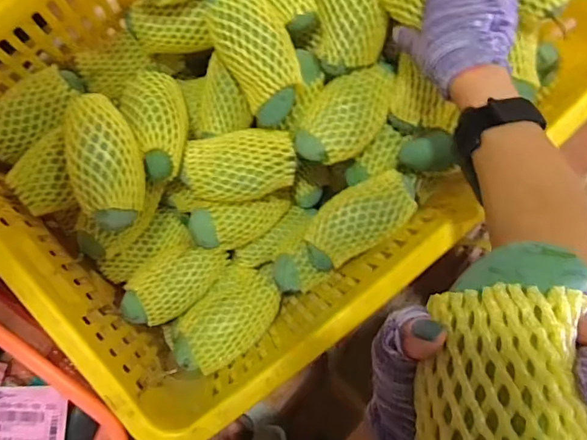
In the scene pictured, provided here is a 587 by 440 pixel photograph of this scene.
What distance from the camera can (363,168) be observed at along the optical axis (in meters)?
0.531

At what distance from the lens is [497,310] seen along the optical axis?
19.2 cm

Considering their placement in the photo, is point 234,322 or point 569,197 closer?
point 569,197

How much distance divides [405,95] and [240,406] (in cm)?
33.9

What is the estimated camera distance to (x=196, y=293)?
0.537 metres

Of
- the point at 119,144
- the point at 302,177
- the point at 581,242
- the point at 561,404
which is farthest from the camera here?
the point at 302,177

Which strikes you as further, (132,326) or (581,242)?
(132,326)

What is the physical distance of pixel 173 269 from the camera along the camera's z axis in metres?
0.514

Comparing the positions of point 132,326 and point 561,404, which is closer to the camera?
point 561,404

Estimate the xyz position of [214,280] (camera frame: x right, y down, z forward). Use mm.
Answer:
(-95, 73, 561)

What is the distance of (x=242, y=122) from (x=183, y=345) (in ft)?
0.836

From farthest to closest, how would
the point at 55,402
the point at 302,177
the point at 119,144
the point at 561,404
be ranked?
the point at 302,177 > the point at 55,402 > the point at 119,144 > the point at 561,404

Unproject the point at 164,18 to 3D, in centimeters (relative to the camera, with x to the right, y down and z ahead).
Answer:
(-14.0, -21.8, 50.1)

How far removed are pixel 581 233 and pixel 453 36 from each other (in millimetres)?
193

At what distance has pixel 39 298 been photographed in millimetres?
394

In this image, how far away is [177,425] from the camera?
414mm

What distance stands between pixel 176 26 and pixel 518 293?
44.9 centimetres

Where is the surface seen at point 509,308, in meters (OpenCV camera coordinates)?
(0.083, 0.035, 0.190)

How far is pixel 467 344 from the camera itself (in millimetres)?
196

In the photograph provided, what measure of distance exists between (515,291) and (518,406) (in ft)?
0.142

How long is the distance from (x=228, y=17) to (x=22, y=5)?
190 mm

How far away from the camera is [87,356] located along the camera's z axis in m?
0.395

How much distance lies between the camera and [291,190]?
0.595m
